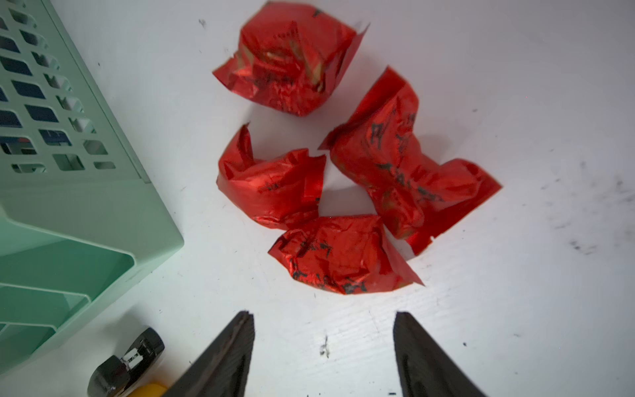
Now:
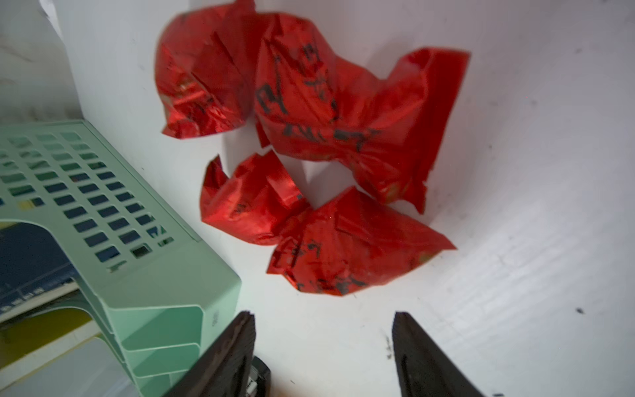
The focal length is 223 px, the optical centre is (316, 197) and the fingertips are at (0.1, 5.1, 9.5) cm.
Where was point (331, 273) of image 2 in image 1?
[340, 274]
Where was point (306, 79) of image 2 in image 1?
[398, 133]
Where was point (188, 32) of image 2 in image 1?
[317, 27]
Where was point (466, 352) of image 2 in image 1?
[384, 359]
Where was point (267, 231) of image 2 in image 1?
[276, 215]
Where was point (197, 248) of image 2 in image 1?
[144, 190]
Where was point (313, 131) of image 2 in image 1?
[392, 171]
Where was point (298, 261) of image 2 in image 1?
[308, 253]
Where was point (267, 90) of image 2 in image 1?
[379, 128]
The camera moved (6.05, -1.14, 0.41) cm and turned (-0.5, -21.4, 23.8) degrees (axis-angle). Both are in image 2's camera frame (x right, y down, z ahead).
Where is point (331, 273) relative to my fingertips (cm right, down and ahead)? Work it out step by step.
Match in image 1: (340, 274)
Lens distortion: small
Without the rotation = (340, 274) rotated by (0.5, 21.4, -23.8) degrees = (465, 246)
Disparity in x = 465 - 331 = 134 px
Pixels from centre = 465 - 316 = 149 px
Depth = (focal length · move right - pixels from centre · move ahead) / disparity = (223 · 6.05 - 149 · 0.41) / 134 = (1349.15 - 61.09) / 134 = 1288.06 / 134 = 9.6 cm
Right of the camera ≈ 0.7 cm
Down from the camera ≈ 3.0 cm
Offset = (right, down, depth) - fingertips = (0.7, 3.0, 9.6) - (0.1, 5.1, 9.5) = (0.6, -2.1, 0.1) cm
Is that point where the fingertips would close? maybe
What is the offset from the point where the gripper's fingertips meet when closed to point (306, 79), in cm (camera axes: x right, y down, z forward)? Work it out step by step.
Match in image 1: (398, 133)
Lens distortion: small
Without the rotation = (398, 133) rotated by (0.5, 21.4, -23.8) degrees = (466, 64)
Disparity in x = 466 - 306 = 160 px
Pixels from centre = 466 - 316 = 150 px
Depth = (focal length · move right - pixels from centre · move ahead) / disparity = (223 · 6.05 - 150 · 0.41) / 160 = (1349.15 - 61.5) / 160 = 1287.65 / 160 = 8.0 cm
Right of the camera ≈ -0.4 cm
Down from the camera ≈ -4.0 cm
Offset = (right, down, depth) - fingertips = (-0.4, -4.0, 8.0) - (0.1, 5.1, 9.5) = (-0.5, -9.1, -1.5) cm
Is that point where the fingertips would close? no
